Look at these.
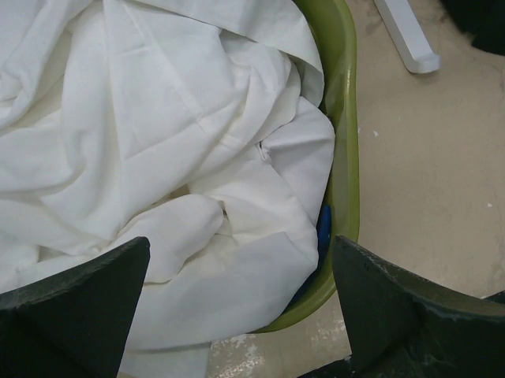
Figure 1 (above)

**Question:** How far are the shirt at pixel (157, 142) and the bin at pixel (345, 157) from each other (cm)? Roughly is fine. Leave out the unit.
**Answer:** 13

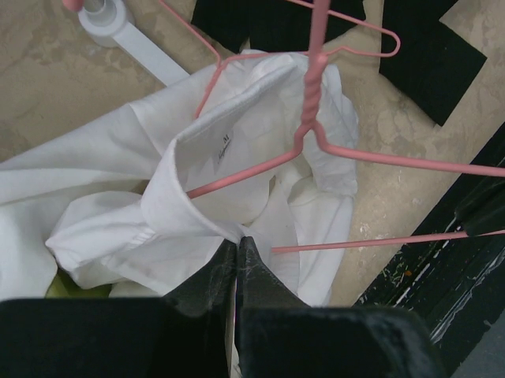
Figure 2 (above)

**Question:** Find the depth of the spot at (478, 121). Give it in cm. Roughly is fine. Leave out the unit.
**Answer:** 40

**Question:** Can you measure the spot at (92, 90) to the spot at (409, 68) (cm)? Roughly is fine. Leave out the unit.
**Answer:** 40

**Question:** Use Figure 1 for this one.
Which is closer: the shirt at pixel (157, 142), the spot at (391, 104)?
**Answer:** shirt at pixel (157, 142)

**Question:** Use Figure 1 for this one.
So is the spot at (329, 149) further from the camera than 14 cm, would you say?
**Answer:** Yes.

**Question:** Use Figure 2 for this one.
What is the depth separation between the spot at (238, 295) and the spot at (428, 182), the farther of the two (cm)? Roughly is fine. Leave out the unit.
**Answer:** 32

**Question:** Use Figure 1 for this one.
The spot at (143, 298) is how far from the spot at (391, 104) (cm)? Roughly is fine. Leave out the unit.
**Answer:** 37

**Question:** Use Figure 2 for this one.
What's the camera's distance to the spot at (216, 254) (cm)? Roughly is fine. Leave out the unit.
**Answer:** 12

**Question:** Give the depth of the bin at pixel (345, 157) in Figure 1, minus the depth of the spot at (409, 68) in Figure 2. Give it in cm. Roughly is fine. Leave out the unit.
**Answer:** -17

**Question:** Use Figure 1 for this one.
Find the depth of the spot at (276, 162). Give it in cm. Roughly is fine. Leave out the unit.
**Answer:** 25

